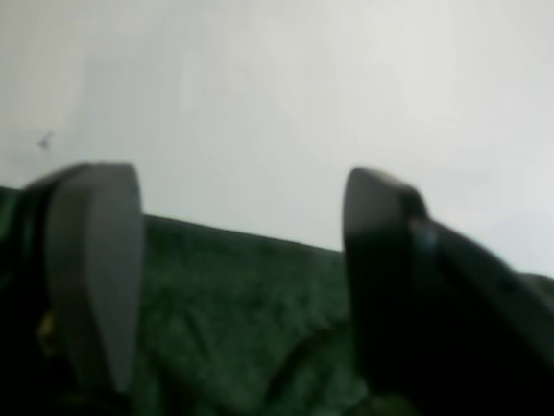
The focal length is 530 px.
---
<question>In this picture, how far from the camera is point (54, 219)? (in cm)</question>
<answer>8.1 centimetres.</answer>
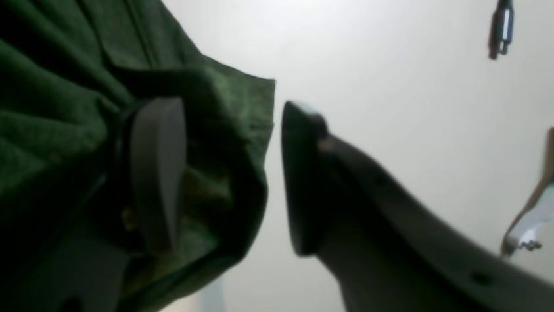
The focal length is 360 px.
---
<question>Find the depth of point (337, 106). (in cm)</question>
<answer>19.7 centimetres.</answer>
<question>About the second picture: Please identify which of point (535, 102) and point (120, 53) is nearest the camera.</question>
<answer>Point (120, 53).</answer>
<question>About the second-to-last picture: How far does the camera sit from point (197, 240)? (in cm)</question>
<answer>18.5 centimetres.</answer>
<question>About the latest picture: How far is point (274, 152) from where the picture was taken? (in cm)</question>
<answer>17.2 centimetres.</answer>
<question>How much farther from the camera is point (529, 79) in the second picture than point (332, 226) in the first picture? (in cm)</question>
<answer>10.7 centimetres.</answer>
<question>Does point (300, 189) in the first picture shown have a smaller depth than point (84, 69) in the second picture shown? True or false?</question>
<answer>False.</answer>
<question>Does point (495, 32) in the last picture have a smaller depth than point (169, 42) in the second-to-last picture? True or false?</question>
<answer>False.</answer>
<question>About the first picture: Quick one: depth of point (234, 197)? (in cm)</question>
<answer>19.6 centimetres.</answer>
